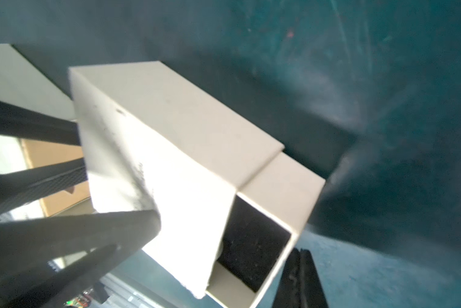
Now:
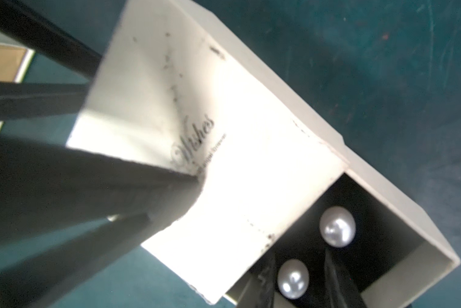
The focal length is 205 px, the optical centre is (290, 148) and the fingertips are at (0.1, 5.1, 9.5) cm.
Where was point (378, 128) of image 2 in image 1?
[315, 131]
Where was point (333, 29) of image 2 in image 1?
[244, 43]
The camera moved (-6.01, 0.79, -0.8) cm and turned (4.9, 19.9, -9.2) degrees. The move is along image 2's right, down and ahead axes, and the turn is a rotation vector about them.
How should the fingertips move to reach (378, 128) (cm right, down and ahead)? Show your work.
In image 1: (315, 131)
Lens distortion: small
With the camera's turn undone = (315, 131) rotated by (-4.9, -19.9, 9.2) degrees = (244, 147)
Shift in x = 244 - 378 = -134 px
Pixels from centre = 244 - 290 = -46 px
Depth = (focal length · move right - pixels from centre · move ahead) / shift = (205 · (-6.01) - (-46) · (-0.8)) / (-134) = (-1232.05 - 36.8) / (-134) = -1268.85 / (-134) = 9.5 cm
Right of the camera = (x - centre x) · depth / focal length = (378 - 290) · 9.5 / 205 = 4.1 cm
Down from the camera = (y - centre y) · depth / focal length = (128 - 148) · 9.5 / 205 = -0.9 cm
Offset = (right, down, depth) - fingertips = (4.1, -0.9, 9.5) - (0.1, 5.1, 9.5) = (4.0, -6.0, 0.0) cm
Between the fingers? no
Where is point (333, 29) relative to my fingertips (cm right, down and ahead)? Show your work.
In image 1: (244, 43)
Lens distortion: small
With the camera's turn undone = (244, 43) rotated by (-4.9, -19.9, 9.2) degrees = (183, 40)
Shift in x = 183 - 333 = -150 px
Pixels from centre = 183 - 290 = -107 px
Depth = (focal length · move right - pixels from centre · move ahead) / shift = (205 · (-6.01) - (-107) · (-0.8)) / (-150) = (-1232.05 - 85.6) / (-150) = -1317.65 / (-150) = 8.8 cm
Right of the camera ≈ 1.8 cm
Down from the camera ≈ -4.8 cm
Offset = (right, down, depth) - fingertips = (1.8, -4.8, 8.8) - (0.1, 5.1, 9.5) = (1.7, -9.9, -0.7) cm
Between the fingers? no
